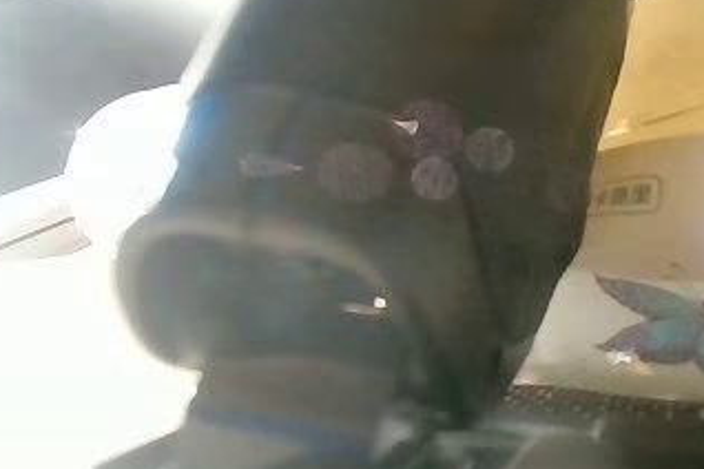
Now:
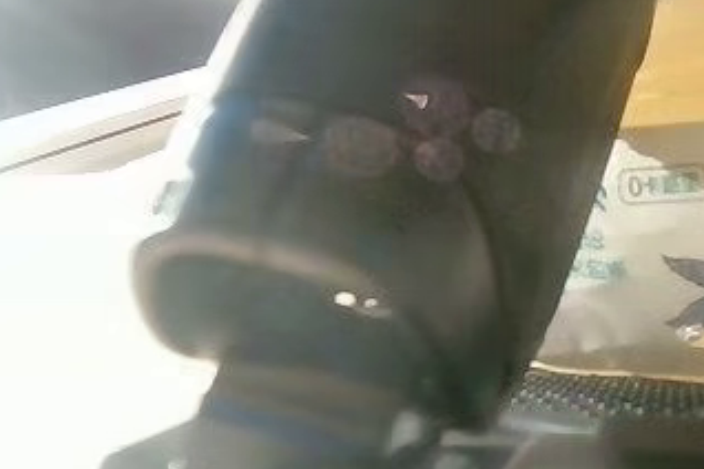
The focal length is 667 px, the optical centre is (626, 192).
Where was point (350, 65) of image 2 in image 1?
moved
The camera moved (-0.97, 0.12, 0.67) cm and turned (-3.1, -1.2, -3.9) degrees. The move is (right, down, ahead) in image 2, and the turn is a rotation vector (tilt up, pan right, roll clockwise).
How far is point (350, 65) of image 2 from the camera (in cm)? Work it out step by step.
Match in image 1: it moved, so can't triangulate
Depth by eye ≈ 5.5 cm
